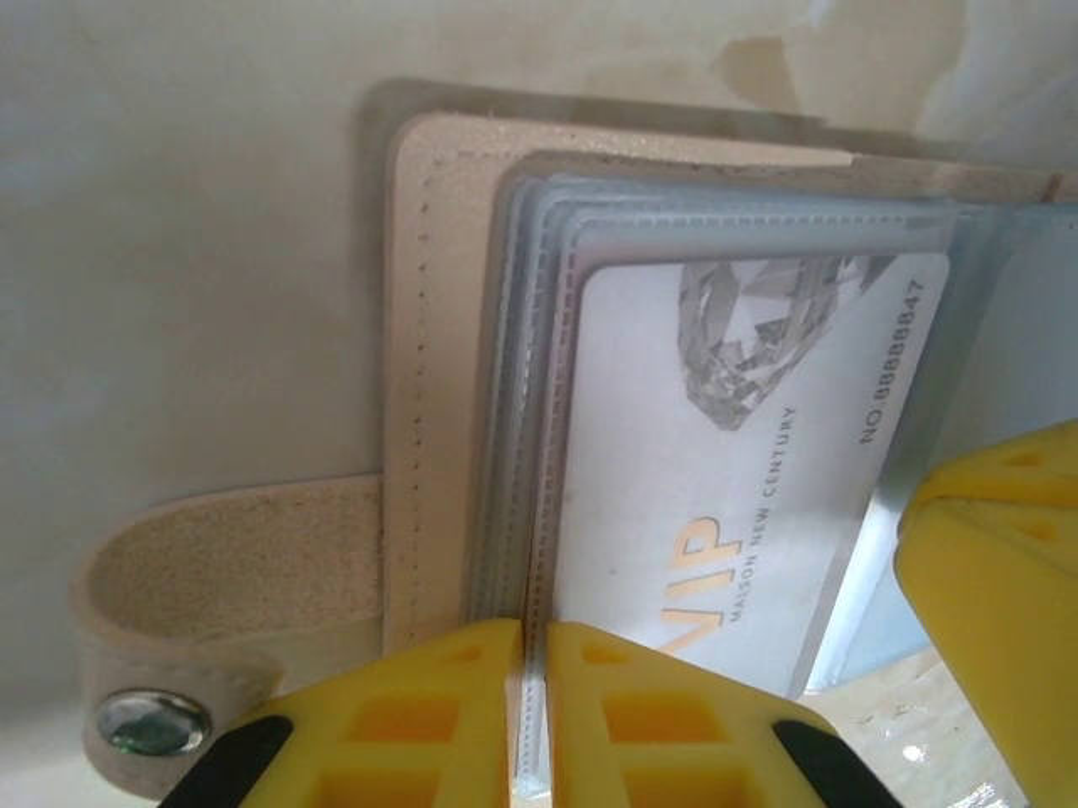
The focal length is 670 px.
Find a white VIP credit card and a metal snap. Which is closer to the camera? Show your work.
White VIP credit card: at (741, 455), depth ≈ 9.2 cm
Metal snap: at (152, 724), depth ≈ 6.1 cm
Compare the depths: 6.1 < 9.2
Answer: metal snap
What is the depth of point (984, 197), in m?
0.10
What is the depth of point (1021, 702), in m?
0.08
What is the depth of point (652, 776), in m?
0.06
